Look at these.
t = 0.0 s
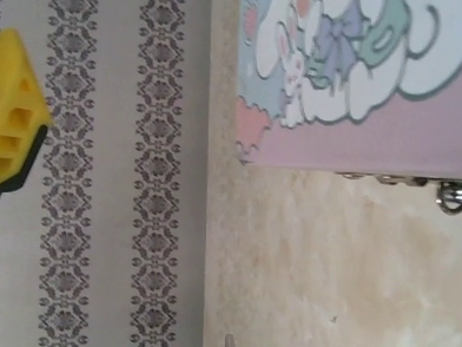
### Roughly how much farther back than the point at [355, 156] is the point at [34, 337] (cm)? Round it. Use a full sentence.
The depth offset of the point at [34, 337] relative to the point at [355, 156] is 59 centimetres.

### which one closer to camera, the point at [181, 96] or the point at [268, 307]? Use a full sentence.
Of the point at [268, 307] and the point at [181, 96], the one nearer the lens is the point at [268, 307].

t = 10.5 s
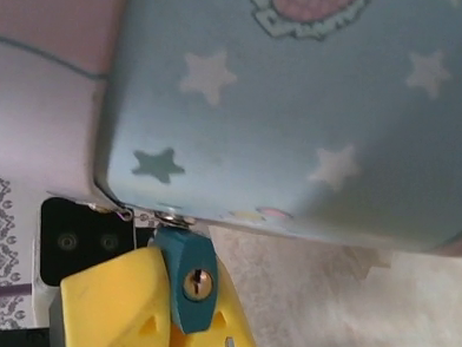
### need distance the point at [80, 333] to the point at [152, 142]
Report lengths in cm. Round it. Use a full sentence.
The point at [80, 333] and the point at [152, 142] sit about 8 centimetres from each other.

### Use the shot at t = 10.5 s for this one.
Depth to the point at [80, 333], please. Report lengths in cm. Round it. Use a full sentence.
The range from the camera to the point at [80, 333] is 12 centimetres.

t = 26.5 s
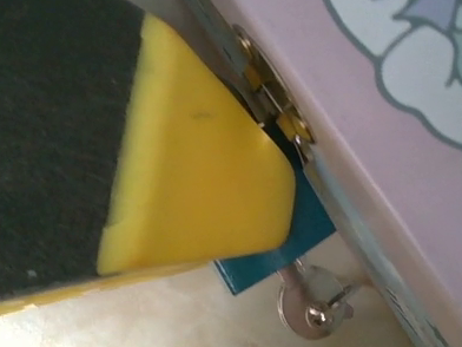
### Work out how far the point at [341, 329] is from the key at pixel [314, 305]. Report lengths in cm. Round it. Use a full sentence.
The direct distance between the point at [341, 329] and the key at pixel [314, 305] works out to 1 centimetre.

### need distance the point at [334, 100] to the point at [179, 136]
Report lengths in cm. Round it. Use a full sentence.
From the point at [334, 100] to the point at [179, 136] it is 2 centimetres.

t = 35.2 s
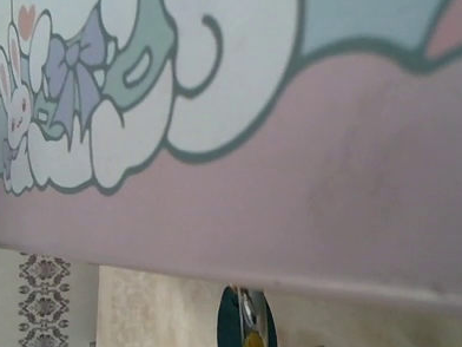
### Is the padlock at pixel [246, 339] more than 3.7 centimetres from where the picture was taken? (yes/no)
yes

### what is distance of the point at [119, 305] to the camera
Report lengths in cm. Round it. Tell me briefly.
The depth of the point at [119, 305] is 52 centimetres.

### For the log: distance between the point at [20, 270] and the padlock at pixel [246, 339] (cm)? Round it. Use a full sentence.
The distance of the point at [20, 270] from the padlock at pixel [246, 339] is about 66 centimetres.

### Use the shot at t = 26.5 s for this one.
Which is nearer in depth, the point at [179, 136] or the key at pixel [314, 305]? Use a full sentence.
Checking the point at [179, 136] against the key at pixel [314, 305], the one with less depth is the point at [179, 136].

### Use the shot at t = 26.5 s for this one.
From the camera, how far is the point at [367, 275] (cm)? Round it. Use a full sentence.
The point at [367, 275] lies at roughly 13 centimetres from the camera.

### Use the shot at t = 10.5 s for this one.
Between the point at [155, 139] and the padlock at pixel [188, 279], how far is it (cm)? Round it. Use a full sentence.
Between the padlock at pixel [188, 279] and the point at [155, 139], the distance is 6 centimetres.

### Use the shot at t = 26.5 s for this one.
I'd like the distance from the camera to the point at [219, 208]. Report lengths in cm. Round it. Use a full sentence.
The photo places the point at [219, 208] at a depth of 7 centimetres.

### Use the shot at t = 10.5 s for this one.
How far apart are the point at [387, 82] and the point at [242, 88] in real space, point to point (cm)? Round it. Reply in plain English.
Straight-line distance, the point at [387, 82] to the point at [242, 88]: 2 centimetres.

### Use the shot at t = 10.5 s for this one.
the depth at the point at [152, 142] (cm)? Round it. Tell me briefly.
The point at [152, 142] sits 7 centimetres from the camera.

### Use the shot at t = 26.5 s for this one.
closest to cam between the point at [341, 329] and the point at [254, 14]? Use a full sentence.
Of the two, the point at [341, 329] and the point at [254, 14], the one nearest the camera is the point at [254, 14].

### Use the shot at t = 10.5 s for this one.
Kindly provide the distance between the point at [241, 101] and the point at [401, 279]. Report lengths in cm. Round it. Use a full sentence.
The Euclidean distance from the point at [241, 101] to the point at [401, 279] measures 15 centimetres.

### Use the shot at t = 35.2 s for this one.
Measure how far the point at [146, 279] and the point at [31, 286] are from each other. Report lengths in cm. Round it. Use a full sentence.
The 3D distance between the point at [146, 279] and the point at [31, 286] comes to 35 centimetres.

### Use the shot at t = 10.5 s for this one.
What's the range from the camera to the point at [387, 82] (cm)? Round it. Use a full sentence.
In camera coordinates, the point at [387, 82] has a depth of 6 centimetres.

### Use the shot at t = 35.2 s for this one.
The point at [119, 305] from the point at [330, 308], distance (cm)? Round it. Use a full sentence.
The direct distance between the point at [119, 305] and the point at [330, 308] works out to 40 centimetres.

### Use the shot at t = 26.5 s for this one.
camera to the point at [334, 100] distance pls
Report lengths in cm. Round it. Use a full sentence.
The distance between the lens and the point at [334, 100] is 6 centimetres.

